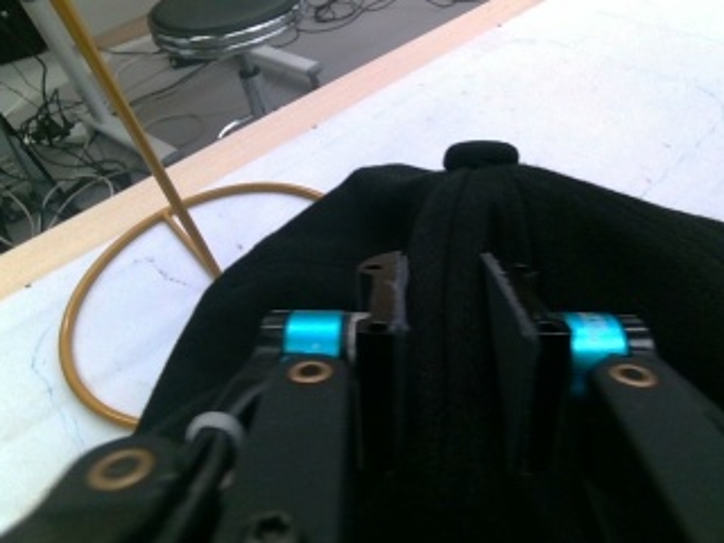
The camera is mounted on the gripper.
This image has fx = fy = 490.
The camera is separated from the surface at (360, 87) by 0.418 m.
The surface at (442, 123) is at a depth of 0.334 m.
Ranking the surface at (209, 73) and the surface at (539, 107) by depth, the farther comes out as the surface at (209, 73).
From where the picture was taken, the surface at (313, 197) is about 0.292 m away.
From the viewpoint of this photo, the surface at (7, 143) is 1.268 m away.
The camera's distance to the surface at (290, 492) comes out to 0.050 m.
